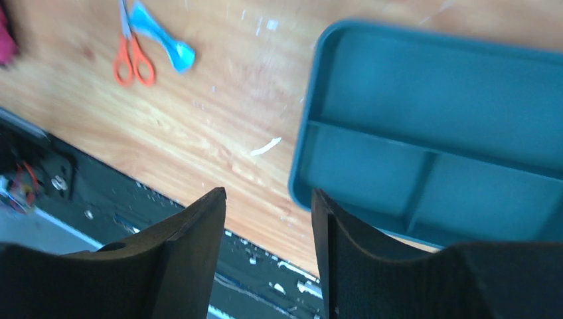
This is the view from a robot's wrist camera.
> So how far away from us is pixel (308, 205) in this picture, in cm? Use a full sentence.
The estimated depth of pixel (308, 205) from the camera is 25.7 cm.
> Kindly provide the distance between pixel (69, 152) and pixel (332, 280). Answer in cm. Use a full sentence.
From pixel (69, 152) to pixel (332, 280) it is 37.1 cm.
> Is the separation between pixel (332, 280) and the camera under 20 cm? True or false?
true
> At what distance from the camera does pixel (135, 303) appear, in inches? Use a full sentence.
The estimated depth of pixel (135, 303) from the camera is 2.3 in.
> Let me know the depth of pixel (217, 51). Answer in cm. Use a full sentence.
The camera is separated from pixel (217, 51) by 25.4 cm.
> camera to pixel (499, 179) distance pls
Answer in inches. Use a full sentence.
The distance between the lens and pixel (499, 179) is 9.0 in.
